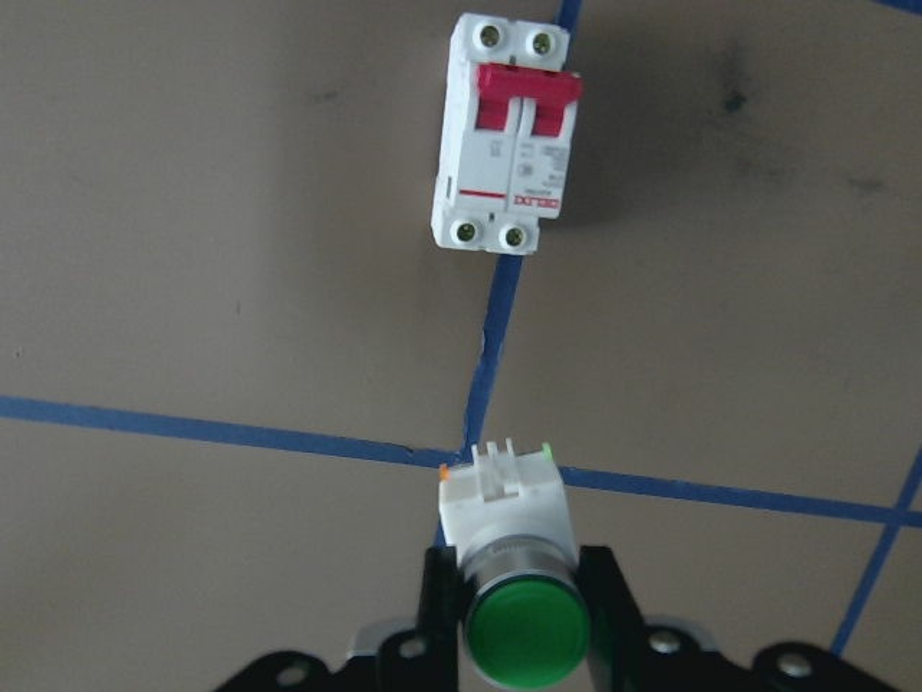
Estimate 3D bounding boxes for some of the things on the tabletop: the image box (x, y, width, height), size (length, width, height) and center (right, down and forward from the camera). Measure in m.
1. white circuit breaker: [431, 13, 151, 242], [0.076, 0.038, 0.071], [0.012, -0.073, 0.236] m

